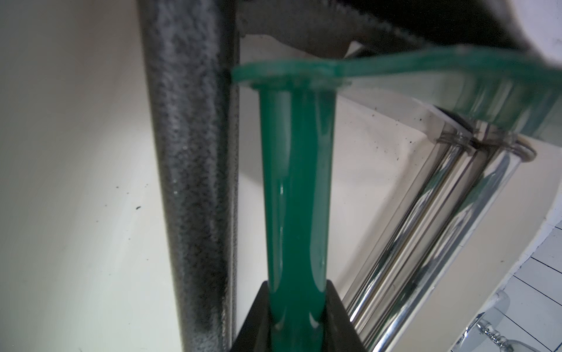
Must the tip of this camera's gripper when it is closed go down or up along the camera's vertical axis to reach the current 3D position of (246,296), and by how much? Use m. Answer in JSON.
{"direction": "down", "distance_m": 0.038}

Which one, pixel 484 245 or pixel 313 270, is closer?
pixel 313 270

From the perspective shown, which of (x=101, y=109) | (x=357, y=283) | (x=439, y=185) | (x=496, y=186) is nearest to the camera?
(x=101, y=109)

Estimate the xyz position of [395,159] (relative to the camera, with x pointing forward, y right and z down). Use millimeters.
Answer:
(160, 85, -13)

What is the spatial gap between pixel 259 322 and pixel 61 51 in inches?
4.81

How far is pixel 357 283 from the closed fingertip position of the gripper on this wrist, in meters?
0.108

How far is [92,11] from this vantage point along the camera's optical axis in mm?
77

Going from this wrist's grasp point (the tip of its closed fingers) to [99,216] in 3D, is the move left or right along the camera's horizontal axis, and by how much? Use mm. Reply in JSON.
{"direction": "left", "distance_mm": 97}

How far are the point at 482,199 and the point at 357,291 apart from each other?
0.370 ft

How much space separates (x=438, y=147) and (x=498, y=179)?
1.77 inches

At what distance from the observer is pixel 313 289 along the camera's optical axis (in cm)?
6.8

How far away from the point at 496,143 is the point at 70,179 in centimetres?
23.3

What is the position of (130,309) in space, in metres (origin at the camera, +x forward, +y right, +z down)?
(0.124, -0.101, 0.078)

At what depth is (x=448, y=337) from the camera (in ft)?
0.512

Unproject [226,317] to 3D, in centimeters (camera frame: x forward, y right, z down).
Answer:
(8.3, -2.7, 5.5)

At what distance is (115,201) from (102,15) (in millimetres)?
76

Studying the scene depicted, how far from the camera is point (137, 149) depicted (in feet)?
0.314

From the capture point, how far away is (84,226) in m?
0.099

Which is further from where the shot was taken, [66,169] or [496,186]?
[496,186]

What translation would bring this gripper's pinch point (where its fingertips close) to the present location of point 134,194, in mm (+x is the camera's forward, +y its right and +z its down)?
(7, -81, -42)

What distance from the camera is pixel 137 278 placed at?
0.119 metres

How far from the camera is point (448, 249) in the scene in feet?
0.431

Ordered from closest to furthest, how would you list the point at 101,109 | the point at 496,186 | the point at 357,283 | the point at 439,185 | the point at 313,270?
the point at 313,270, the point at 101,109, the point at 496,186, the point at 439,185, the point at 357,283

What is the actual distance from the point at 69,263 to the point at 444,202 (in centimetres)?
22.8

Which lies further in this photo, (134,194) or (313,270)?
(134,194)

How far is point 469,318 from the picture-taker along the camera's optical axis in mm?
151

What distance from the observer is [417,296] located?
0.450 feet
